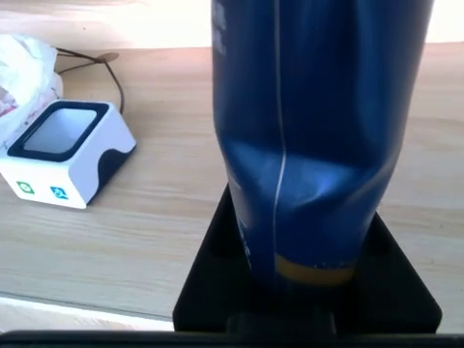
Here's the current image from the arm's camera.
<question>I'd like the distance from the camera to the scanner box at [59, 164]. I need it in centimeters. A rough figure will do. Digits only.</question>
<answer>32</answer>
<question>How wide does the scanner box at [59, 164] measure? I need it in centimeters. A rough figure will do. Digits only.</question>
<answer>14</answer>
